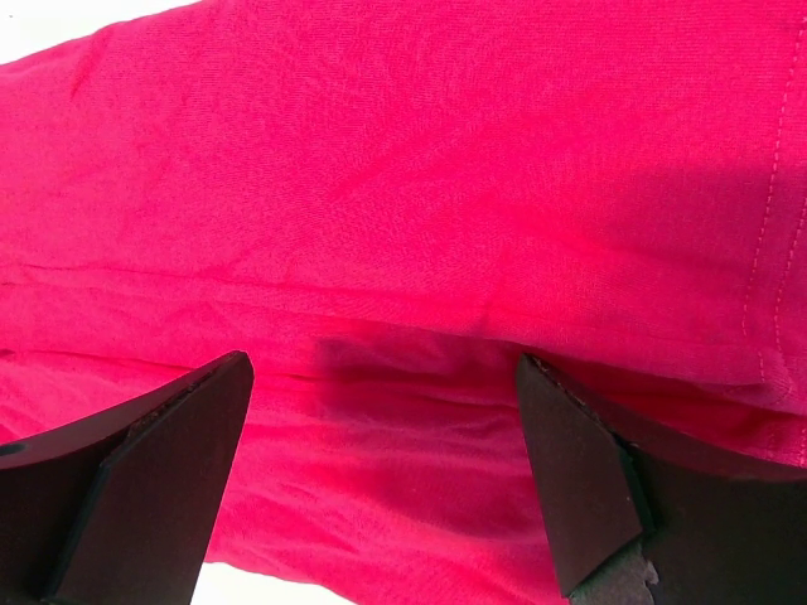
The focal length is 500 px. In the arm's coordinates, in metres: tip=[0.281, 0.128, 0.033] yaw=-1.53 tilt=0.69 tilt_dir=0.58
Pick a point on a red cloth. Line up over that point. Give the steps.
Red cloth: pixel (416, 189)
Spot straight below the gripper: (406, 344)
Offset right in the image ≈ 0.003 m
Offset up in the image ≈ 0.050 m
Image right, in the arm's axes = (cos(yaw), sin(yaw)) = (cos(-1.53), sin(-1.53)) = (0.041, -0.999)
Image up, in the arm's axes = (-sin(yaw), cos(yaw)) = (0.999, 0.041)
Move = offset right × image right + offset up × image up = 0.003 × (0.041, -0.999) + 0.050 × (0.999, 0.041) = (0.050, -0.001) m
Target = tip + move = (0.281, 0.128) + (0.050, -0.001) = (0.331, 0.127) m
Distance to move = √(0.050² + (-0.001)²) = 0.050 m
Already lined up (within 0.02 m)? 0.050 ≥ 0.02, so no
